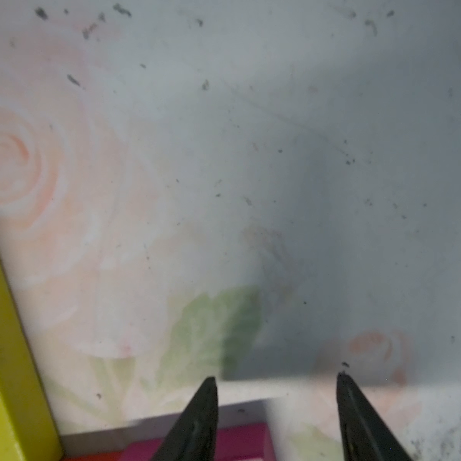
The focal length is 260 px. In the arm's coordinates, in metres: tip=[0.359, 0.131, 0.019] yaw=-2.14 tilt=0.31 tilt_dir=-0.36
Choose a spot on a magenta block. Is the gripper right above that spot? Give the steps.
Magenta block: at (246, 442)
Where the gripper would land: (270, 371)
Offset right in the image ≈ -0.009 m
Offset up in the image ≈ -0.023 m
Image right, in the arm's axes = (cos(yaw), sin(yaw)) = (cos(-2.14), sin(-2.14)) = (-0.539, -0.842)
Image up, in the arm's axes = (-sin(yaw), cos(yaw)) = (0.842, -0.539)
Move = offset right × image right + offset up × image up = -0.009 × (-0.539, -0.842) + (-0.023) × (0.842, -0.539) = (-0.015, 0.020) m
New position = tip + move = (0.359, 0.131) + (-0.015, 0.020) = (0.344, 0.151) m
Length of the move = √((-0.015)² + 0.020²) = 0.025 m
Lined up (within 0.02 m)? 0.025 ≥ 0.02, so no
